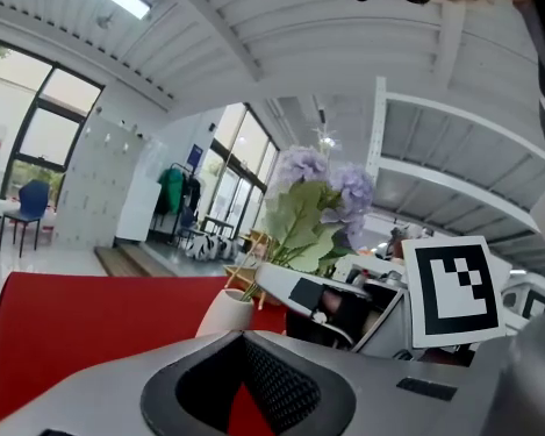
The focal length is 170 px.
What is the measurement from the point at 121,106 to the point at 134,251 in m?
2.317

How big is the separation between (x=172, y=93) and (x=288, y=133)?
4372 millimetres

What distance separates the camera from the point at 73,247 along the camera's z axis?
1404mm

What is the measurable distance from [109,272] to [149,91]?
9.478 feet

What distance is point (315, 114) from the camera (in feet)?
16.745

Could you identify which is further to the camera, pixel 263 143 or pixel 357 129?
pixel 263 143

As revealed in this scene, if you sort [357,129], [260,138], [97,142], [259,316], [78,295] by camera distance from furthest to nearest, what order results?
[260,138] > [357,129] > [97,142] > [259,316] > [78,295]

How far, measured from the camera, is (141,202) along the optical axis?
2220mm

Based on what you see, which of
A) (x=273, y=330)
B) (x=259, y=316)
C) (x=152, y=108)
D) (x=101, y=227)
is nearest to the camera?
(x=273, y=330)

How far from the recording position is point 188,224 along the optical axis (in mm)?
2827

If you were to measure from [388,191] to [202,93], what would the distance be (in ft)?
8.999

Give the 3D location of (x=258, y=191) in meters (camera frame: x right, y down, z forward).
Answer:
(-0.479, -0.954, 6.268)

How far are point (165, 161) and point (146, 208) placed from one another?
1015 mm

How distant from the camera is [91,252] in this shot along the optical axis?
1592mm

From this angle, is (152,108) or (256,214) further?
(256,214)

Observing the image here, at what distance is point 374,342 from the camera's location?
0.079 m

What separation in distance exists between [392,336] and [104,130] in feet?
9.676

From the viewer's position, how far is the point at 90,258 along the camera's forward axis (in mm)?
1443

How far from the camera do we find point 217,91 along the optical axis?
218.8 centimetres

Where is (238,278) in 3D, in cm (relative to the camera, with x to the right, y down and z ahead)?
(-10.3, 19.0, 52.3)

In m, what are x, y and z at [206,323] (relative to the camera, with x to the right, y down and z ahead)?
(-0.062, 0.102, 0.142)

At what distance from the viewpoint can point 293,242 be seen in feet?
0.597
